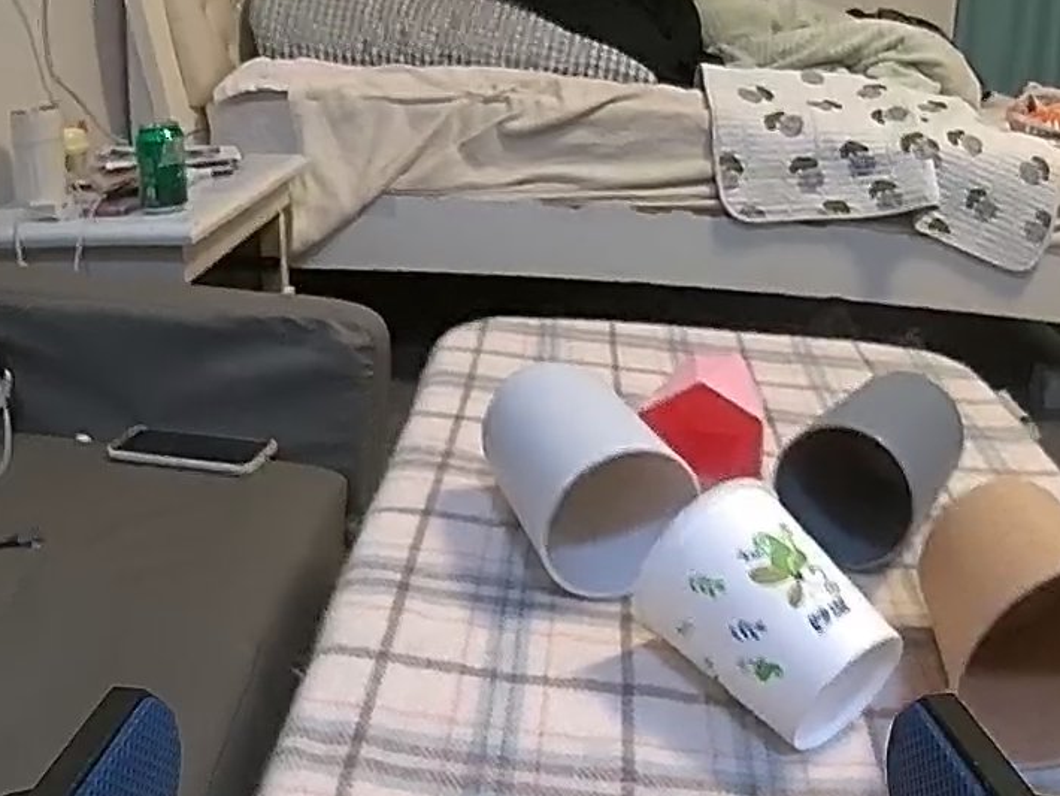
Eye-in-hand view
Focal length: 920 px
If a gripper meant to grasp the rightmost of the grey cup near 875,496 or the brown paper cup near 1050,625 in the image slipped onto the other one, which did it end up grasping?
the grey cup

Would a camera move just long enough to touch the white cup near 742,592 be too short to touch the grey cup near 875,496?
yes

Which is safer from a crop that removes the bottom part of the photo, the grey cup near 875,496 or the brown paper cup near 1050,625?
the grey cup

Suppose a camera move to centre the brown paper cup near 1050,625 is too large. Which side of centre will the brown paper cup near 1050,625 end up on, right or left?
left

